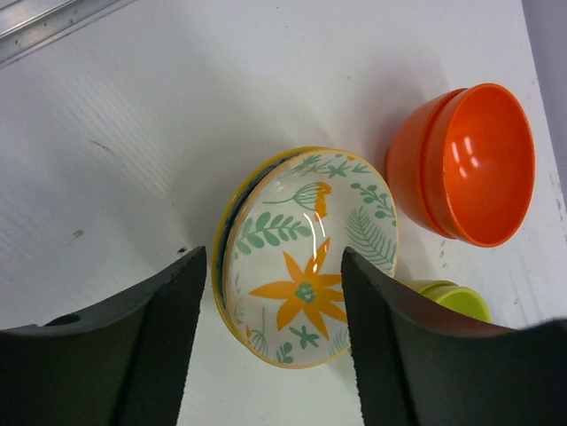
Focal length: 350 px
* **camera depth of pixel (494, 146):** 275 mm.
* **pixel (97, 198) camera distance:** 188 mm.
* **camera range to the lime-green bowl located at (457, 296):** 266 mm.
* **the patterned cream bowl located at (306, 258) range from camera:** 237 mm.
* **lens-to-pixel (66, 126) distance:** 177 mm.
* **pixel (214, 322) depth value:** 230 mm.
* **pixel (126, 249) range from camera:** 198 mm.
